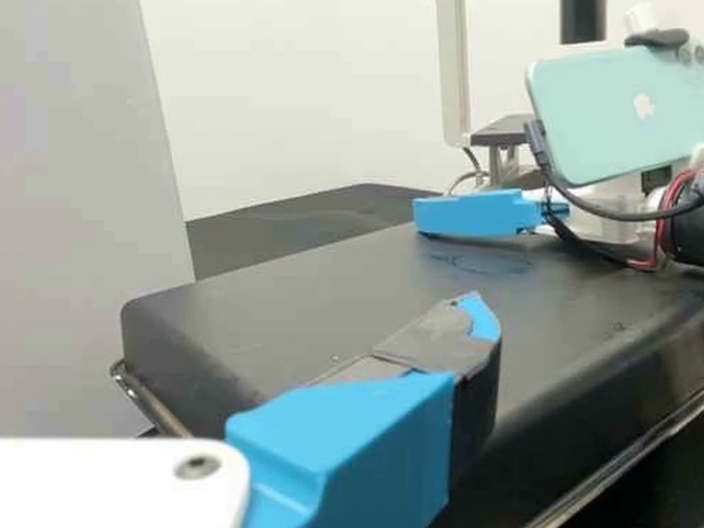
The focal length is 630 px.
I want the one farther from the camera, pixel column 628, row 371 or pixel column 328, row 26. Return JSON.
=> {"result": "pixel column 328, row 26"}
How much farther off is pixel column 86, row 37 than pixel column 668, row 358 (inches)? Return JSON.
=> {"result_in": 5.3}
What's the additional depth of pixel column 141, row 117 compared with pixel column 531, row 392 (inches)? Return JSON.
=> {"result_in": 8.1}
